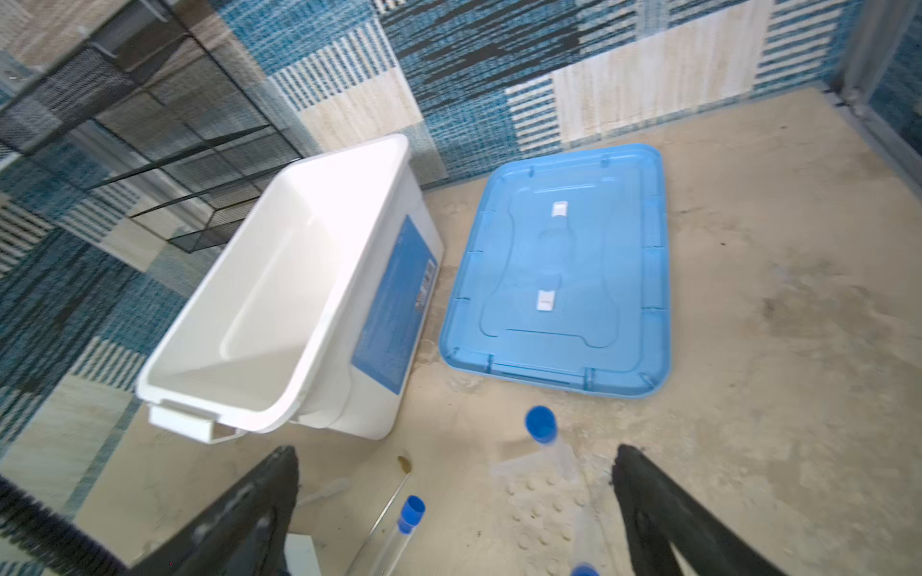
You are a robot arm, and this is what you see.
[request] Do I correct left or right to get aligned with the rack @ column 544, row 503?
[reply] Easy: right.
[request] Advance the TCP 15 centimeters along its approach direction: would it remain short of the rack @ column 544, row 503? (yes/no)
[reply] no
